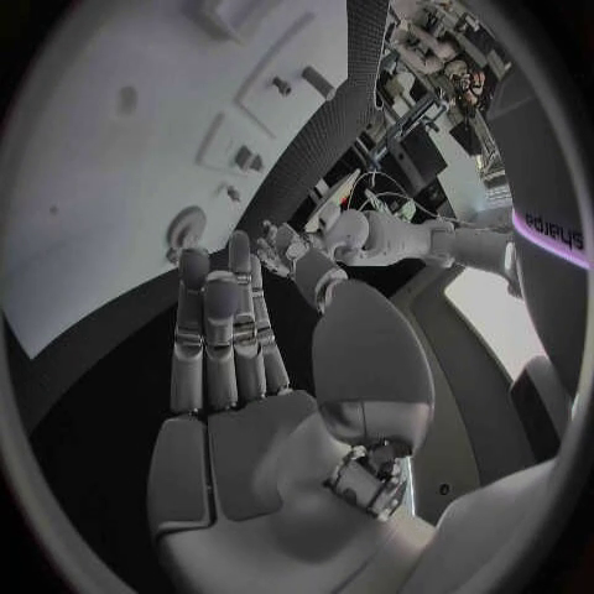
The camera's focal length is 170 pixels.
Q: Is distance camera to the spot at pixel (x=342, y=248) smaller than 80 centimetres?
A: yep
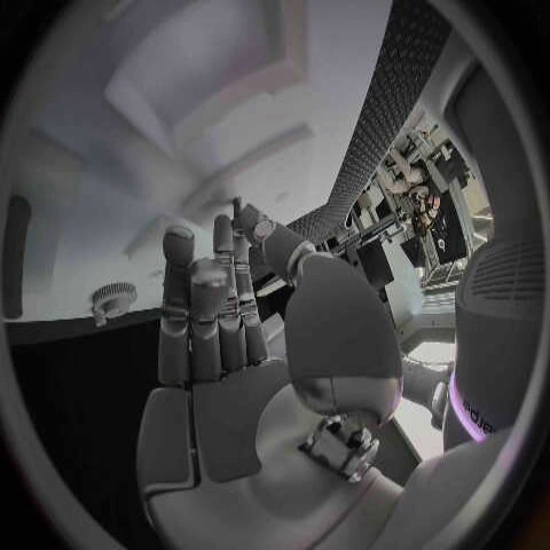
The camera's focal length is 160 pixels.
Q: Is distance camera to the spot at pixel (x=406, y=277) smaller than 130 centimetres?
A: nope
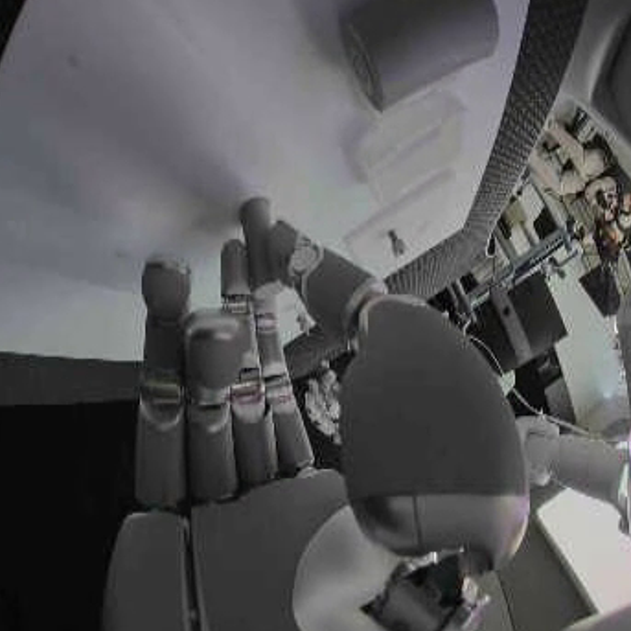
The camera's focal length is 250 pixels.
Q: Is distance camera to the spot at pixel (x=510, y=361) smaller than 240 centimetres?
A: yep
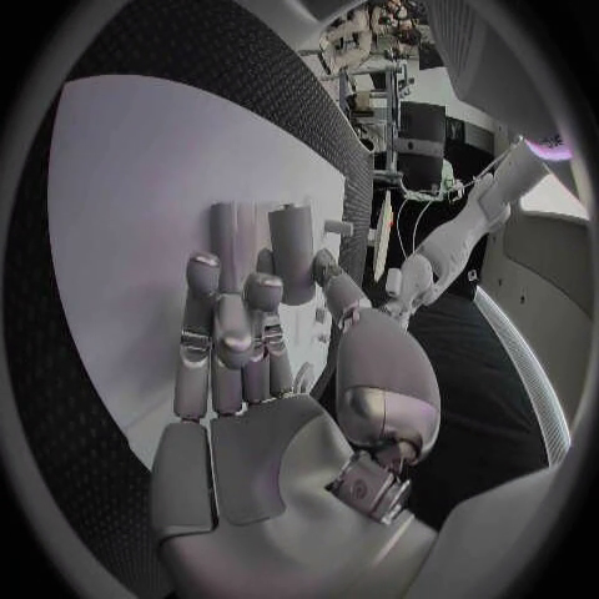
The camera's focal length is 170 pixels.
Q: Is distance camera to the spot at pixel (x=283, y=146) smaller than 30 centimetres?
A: yep
